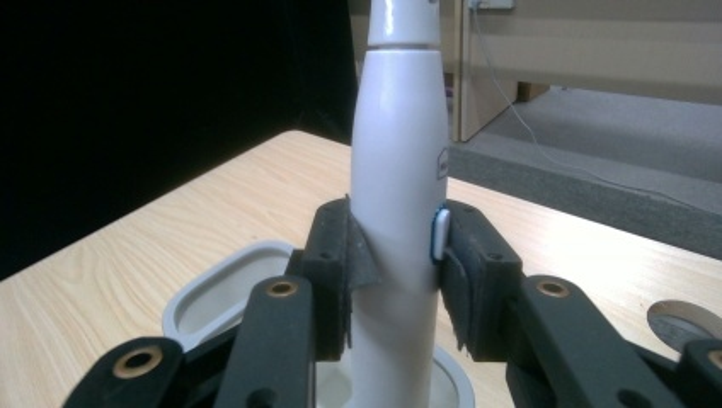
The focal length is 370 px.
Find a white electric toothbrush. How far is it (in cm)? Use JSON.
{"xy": [399, 123], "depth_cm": 8.3}
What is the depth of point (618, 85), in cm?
136.4
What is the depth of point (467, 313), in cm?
7.6
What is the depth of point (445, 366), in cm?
14.6
